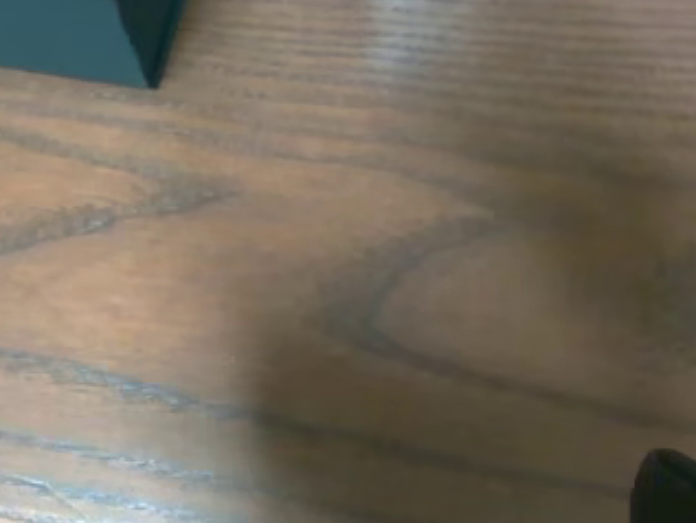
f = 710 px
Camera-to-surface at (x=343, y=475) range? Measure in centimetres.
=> 18.9 centimeters.
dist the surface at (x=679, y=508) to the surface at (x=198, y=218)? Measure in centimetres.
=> 15.4 centimeters.
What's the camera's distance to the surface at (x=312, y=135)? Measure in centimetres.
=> 22.0 centimeters.
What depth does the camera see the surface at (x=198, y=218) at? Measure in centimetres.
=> 21.0 centimeters.
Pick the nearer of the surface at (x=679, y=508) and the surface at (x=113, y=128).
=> The surface at (x=679, y=508).
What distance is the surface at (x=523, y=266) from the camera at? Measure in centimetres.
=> 20.9 centimeters.
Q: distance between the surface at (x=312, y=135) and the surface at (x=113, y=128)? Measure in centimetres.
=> 6.3 centimeters.
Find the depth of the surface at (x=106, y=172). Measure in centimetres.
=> 21.3 centimeters.
